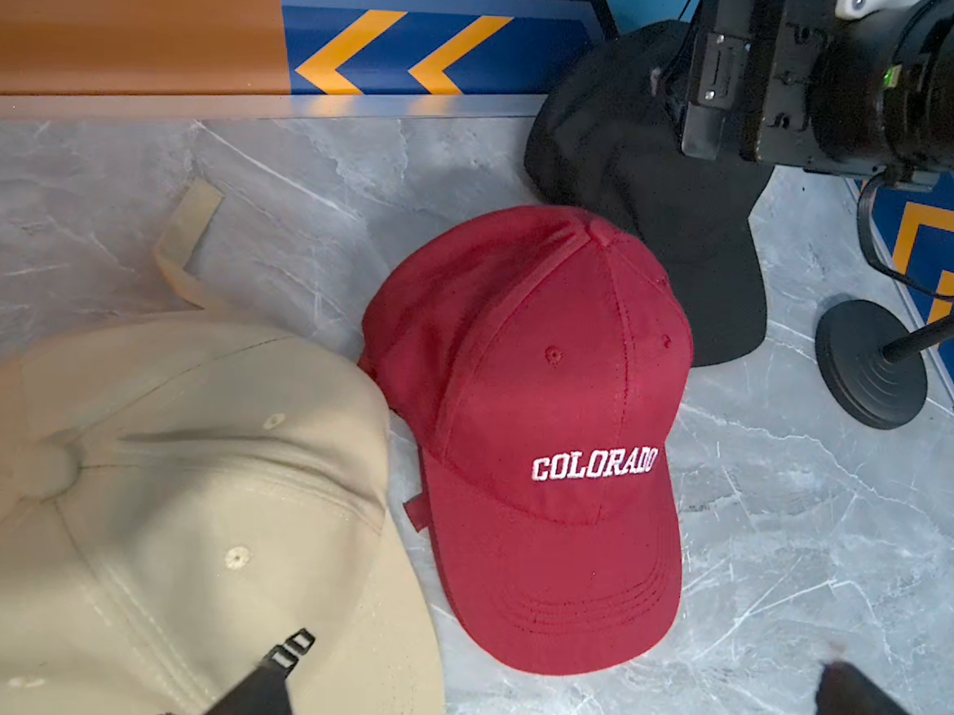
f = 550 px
1. If the robot kept only the left half of the image, would the beige cap @ (x=120, y=524) still be visible?
yes
2. Sliding the red cap @ (x=527, y=358) straight sideways in the image until it meets the beige cap @ (x=120, y=524), which direction would it travel: right or left?
left
3. In a coordinate system for this image where y increases upward, would the beige cap @ (x=120, y=524) get a higher y value than the red cap @ (x=527, y=358)?
no
4. If a function returns true when its first argument is nearer the camera, does `check(the red cap @ (x=527, y=358), the beige cap @ (x=120, y=524))` return true?
no
